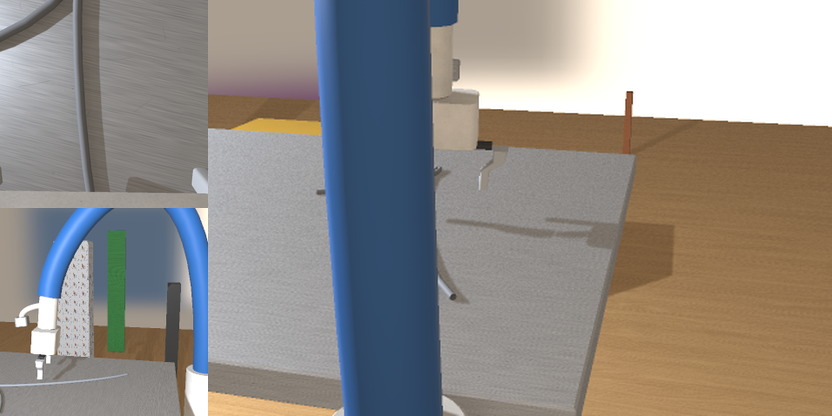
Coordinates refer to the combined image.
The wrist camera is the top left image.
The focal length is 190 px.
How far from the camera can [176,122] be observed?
0.136 m

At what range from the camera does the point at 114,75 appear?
138 millimetres

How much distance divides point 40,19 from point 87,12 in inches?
1.33

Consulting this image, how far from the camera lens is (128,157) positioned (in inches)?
5.59

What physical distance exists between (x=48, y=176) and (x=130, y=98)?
3.42 inches

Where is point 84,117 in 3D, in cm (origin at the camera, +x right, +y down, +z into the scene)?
(-1.4, 0.9, 13.8)

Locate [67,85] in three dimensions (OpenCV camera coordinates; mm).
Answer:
(-26, -13, 142)

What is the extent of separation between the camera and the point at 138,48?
0.134 m

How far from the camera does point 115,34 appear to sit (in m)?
0.135

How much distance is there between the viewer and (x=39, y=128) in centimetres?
14.7

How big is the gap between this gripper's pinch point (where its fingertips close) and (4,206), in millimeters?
69

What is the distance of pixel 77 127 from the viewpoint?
144 mm

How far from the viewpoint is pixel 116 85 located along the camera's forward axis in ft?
0.454

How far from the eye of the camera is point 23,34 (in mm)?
142

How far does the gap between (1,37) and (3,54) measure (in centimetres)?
1.2

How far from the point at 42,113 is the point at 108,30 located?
7.7cm

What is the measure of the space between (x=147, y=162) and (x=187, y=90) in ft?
0.197

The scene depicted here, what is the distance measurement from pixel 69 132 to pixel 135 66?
0.069 metres

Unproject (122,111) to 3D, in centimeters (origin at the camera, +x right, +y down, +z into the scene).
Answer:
(1.4, 0.6, 13.9)
